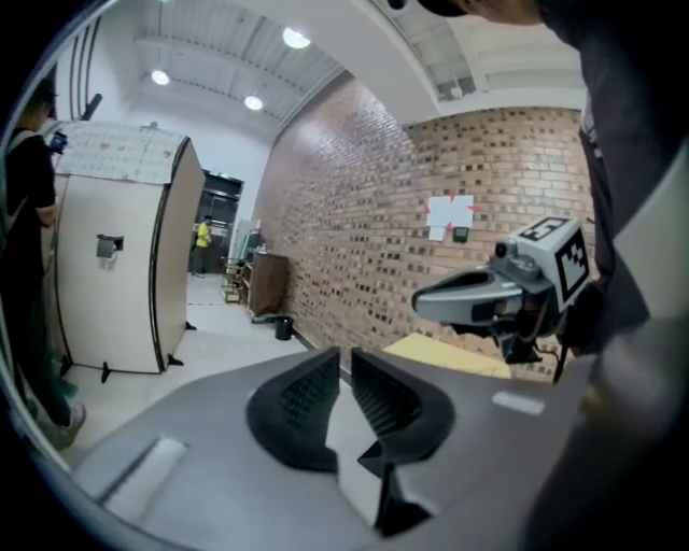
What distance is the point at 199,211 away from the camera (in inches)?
131.27

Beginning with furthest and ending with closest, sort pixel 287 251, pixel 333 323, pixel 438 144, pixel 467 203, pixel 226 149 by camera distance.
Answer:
pixel 226 149
pixel 287 251
pixel 333 323
pixel 438 144
pixel 467 203

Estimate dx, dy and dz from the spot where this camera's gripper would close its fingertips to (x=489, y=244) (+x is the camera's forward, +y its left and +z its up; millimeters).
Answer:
(632, -793, 211)

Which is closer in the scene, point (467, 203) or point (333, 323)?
point (467, 203)

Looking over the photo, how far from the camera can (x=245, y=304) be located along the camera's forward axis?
2.447 metres

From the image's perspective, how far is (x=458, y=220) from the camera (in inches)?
34.15

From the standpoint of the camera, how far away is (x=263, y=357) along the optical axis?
142.5cm

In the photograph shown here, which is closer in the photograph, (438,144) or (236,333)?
(438,144)

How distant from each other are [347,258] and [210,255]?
4421 millimetres

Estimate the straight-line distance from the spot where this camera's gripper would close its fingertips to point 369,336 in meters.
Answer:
1.237

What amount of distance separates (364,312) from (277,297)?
1386mm

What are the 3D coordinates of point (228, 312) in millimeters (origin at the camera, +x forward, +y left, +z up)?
(2179, 1851, -625)

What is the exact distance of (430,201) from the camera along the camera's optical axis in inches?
39.28

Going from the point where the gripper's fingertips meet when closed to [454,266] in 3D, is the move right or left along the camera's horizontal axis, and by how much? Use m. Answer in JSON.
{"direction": "right", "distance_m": 0.638}

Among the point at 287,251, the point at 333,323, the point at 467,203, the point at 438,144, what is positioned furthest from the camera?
the point at 287,251

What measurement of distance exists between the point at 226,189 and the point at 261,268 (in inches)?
145.50

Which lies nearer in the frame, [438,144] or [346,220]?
[438,144]

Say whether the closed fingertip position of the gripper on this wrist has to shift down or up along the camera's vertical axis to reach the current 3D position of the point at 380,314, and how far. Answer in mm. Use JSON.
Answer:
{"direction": "down", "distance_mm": 267}

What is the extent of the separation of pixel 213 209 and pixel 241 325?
3.735 meters

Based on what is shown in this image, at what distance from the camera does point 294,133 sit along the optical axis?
3014mm

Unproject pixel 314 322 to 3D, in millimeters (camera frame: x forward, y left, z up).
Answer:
(1742, 359, -552)

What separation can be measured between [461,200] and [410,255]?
491 millimetres

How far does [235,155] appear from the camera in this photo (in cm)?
353.6

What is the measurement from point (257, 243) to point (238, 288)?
3.129ft

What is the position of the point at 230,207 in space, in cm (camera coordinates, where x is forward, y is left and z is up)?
(389.6, 333.0, 188.2)

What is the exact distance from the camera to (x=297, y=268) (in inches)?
82.43

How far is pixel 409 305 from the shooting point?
3.453ft
